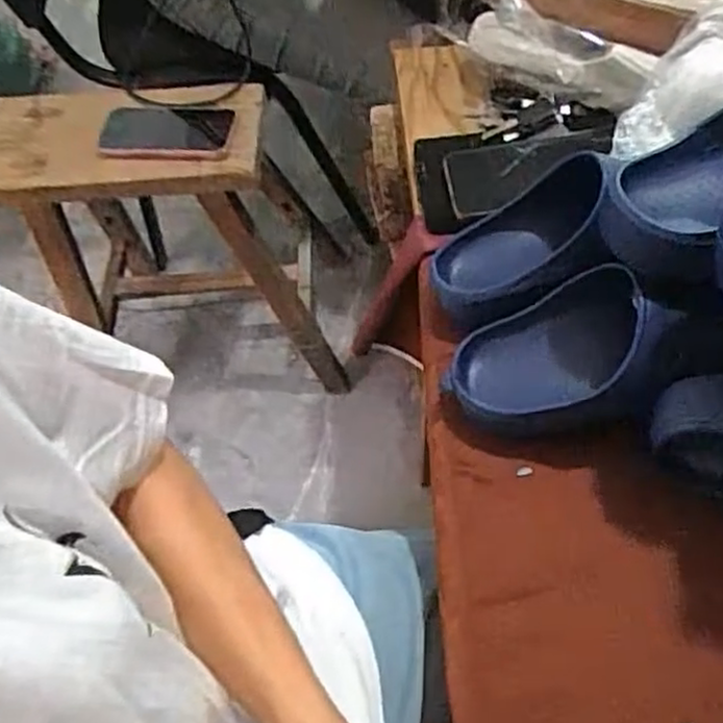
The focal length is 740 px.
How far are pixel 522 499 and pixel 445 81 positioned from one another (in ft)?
1.524

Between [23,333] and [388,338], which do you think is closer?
[23,333]

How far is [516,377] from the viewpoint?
0.542 meters

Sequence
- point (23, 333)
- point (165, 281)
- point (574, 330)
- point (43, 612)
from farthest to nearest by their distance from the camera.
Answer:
point (165, 281)
point (574, 330)
point (23, 333)
point (43, 612)

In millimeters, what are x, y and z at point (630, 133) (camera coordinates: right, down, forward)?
(213, -178, 537)

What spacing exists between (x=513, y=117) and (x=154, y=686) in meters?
0.576

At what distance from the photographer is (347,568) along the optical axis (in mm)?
635

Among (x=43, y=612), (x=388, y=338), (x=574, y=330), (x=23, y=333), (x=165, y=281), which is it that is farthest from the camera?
(x=165, y=281)

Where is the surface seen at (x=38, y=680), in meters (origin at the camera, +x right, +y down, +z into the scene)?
(-0.097, 0.099, 0.259)

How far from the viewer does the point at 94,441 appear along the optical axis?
38.3 centimetres

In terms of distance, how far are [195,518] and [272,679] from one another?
94mm

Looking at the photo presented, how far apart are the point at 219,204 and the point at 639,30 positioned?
59.0 centimetres

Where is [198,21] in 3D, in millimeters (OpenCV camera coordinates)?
(-237, -527, 1164)

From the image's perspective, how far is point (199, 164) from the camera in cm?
97.0

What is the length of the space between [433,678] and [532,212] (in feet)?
1.255

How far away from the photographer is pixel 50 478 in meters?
0.323

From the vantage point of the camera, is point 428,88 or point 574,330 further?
point 428,88

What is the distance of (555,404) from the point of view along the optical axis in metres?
0.508

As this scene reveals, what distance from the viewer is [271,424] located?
1353 mm

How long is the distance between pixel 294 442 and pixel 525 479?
0.815 m

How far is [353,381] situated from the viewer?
141.9cm

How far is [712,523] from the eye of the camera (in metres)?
0.486
